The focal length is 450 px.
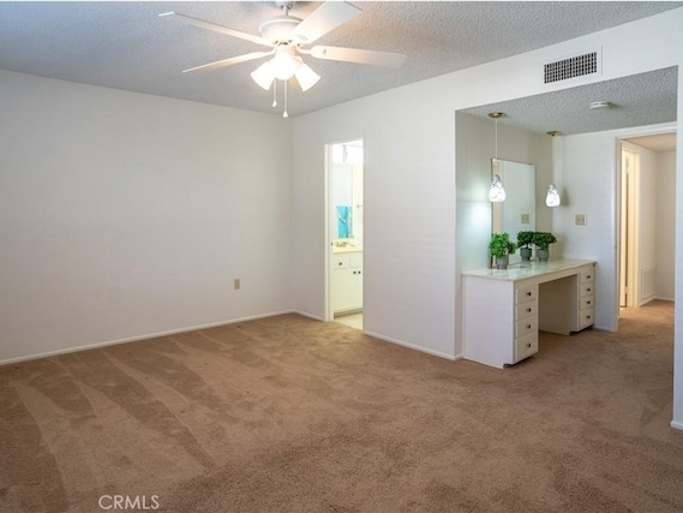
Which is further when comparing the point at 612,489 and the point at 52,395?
the point at 52,395

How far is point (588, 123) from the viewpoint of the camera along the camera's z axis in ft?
14.2

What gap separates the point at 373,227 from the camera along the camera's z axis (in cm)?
454

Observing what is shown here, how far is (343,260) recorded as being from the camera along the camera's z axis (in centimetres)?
551

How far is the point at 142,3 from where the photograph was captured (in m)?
2.52

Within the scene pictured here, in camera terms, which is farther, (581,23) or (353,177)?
(353,177)

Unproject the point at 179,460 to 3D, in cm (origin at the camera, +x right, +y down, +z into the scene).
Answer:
(-83, 105, 232)

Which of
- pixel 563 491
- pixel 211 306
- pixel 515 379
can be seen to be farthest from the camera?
pixel 211 306

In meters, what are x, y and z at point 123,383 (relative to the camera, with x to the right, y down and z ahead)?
(-1.62, 0.94, 3.35)

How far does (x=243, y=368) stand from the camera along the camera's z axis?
3.70m

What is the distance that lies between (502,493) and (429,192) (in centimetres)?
254

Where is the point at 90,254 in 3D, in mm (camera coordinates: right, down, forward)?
(-2320, -22, 4176)

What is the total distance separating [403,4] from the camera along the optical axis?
2.55 m

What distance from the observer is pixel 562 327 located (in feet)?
15.5

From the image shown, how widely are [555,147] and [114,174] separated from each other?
4674 mm

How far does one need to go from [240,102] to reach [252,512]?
3984mm

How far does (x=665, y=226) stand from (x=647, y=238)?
0.46 meters

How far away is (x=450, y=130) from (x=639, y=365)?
2.47 m

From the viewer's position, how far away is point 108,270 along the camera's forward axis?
4.28 metres

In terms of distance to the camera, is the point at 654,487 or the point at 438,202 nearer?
the point at 654,487

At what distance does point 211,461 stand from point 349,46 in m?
2.74

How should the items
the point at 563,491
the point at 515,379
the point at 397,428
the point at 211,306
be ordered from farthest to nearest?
the point at 211,306, the point at 515,379, the point at 397,428, the point at 563,491

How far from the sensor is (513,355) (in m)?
3.64
